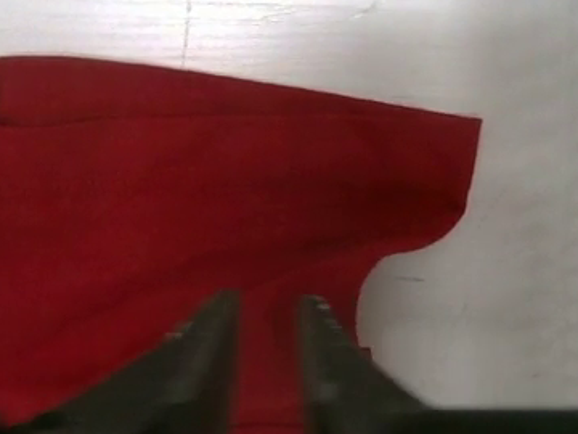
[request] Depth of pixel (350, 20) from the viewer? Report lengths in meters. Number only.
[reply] 0.187
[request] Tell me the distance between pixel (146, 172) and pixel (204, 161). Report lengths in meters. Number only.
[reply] 0.020
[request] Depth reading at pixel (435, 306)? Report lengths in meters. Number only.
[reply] 0.213
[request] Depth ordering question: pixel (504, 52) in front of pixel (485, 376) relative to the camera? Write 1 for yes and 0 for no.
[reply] 1
